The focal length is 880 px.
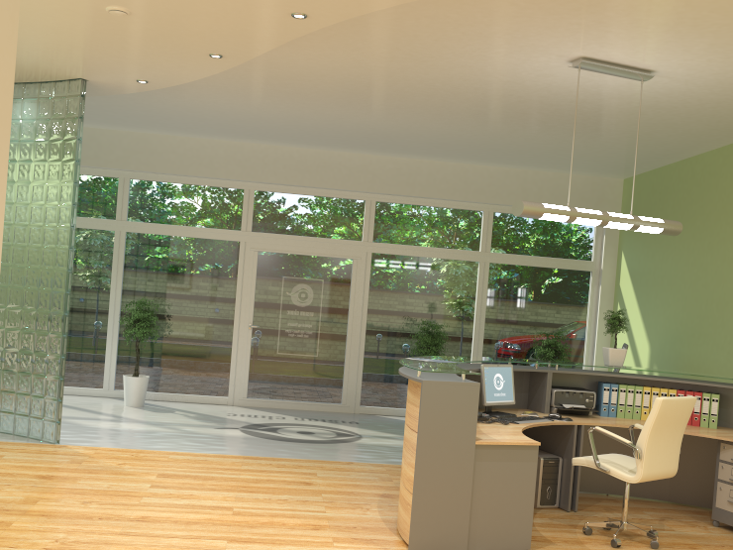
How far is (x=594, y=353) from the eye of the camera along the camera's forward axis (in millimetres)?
12178

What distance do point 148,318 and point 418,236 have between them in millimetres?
3767

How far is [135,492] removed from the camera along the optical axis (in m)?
6.39

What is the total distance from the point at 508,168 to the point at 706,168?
9.52ft

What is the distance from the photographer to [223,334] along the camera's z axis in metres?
11.8

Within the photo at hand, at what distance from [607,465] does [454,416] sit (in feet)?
4.44

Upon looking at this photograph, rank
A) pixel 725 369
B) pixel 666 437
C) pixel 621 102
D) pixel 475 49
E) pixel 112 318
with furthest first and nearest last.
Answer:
pixel 112 318
pixel 725 369
pixel 621 102
pixel 475 49
pixel 666 437

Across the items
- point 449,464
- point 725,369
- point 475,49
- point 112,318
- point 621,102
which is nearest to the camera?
point 449,464

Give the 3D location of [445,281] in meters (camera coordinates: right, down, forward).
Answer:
(1.08, 0.10, 12.08)

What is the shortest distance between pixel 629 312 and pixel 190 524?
7.66m

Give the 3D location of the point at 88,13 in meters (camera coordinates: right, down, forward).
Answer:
(-1.91, -1.79, 6.12)

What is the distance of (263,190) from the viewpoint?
38.8 ft

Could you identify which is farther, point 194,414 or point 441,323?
point 441,323

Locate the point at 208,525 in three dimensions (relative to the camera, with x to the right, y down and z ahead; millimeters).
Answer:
(-1023, 1623, 5627)

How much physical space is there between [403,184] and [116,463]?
5952 mm

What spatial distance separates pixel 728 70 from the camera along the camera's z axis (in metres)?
6.77

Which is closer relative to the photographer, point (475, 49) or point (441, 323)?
point (475, 49)

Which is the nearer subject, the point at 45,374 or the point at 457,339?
the point at 45,374

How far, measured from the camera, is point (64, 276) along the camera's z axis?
8.06 m

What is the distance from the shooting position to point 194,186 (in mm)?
11762

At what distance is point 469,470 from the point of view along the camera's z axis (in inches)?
213

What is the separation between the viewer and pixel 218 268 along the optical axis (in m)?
11.8

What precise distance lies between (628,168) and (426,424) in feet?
23.5
